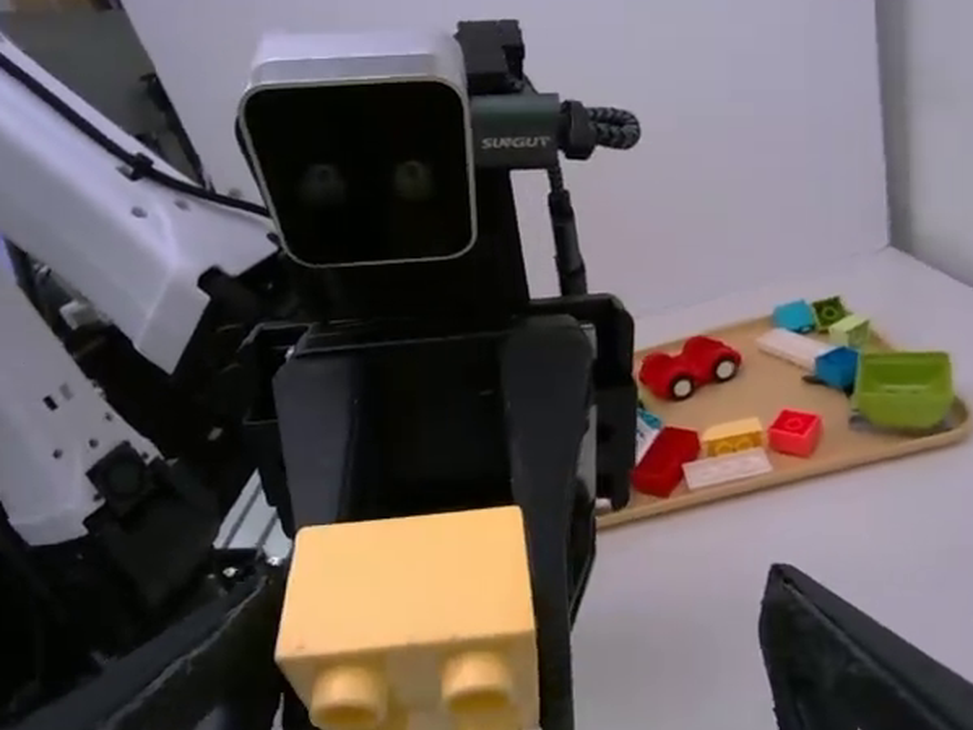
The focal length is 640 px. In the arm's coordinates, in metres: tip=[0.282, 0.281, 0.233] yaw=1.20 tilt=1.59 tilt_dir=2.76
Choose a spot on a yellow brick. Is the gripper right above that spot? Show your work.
Yellow brick: at (408, 582)
Going straight down, the gripper lands at: (526, 603)
Gap right in the picture ≈ -0.012 m
Gap up in the picture ≈ -0.007 m, after correcting for the viewing angle (in raw pixels, the point is above the landing spot)
Picture right, in the arm's axes = (cos(yaw), sin(yaw)) = (cos(1.20), sin(1.20)) = (0.362, 0.932)
Picture up, in the arm's axes = (-sin(yaw), cos(yaw)) = (-0.932, 0.362)
Move = gap right × picture right + gap up × picture up = -0.012 × (0.362, 0.932) + (-0.007) × (-0.932, 0.362) = (0.002, -0.014) m
Goal = tip + move = (0.282, 0.281) + (0.002, -0.014) = (0.284, 0.267) m
Distance to move = √(0.002² + (-0.014)²) = 0.014 m
Lined up (within 0.02 m)? 0.014 < 0.02, so yes
